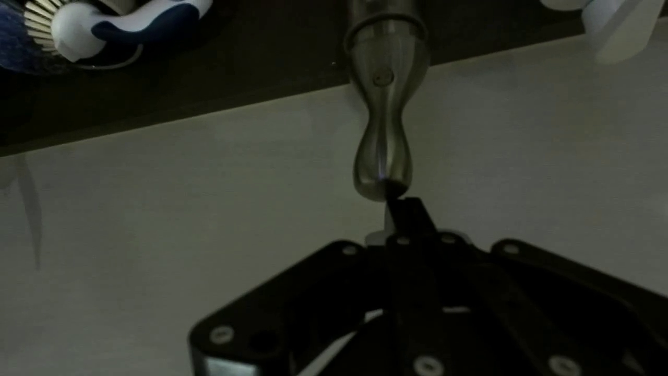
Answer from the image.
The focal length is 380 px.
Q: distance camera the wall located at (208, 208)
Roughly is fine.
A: Close to 37 cm.
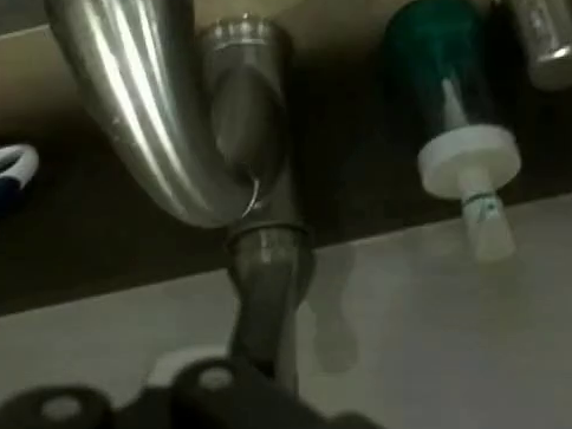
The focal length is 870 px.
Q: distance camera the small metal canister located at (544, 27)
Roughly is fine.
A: Close to 50 cm.
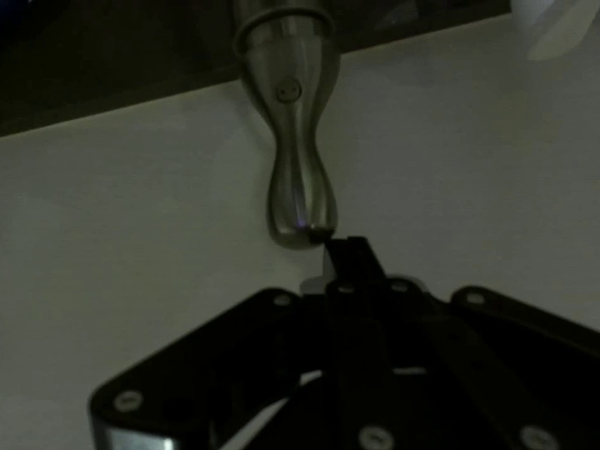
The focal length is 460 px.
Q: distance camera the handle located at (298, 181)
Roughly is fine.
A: Close to 18 cm.
